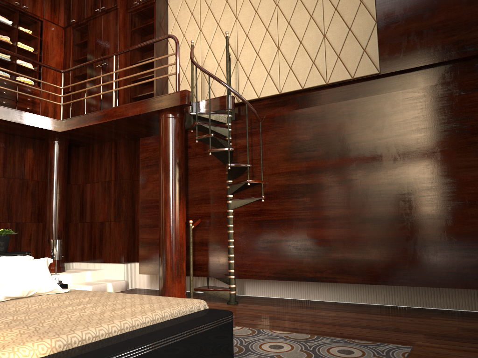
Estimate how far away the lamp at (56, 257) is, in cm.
372.8
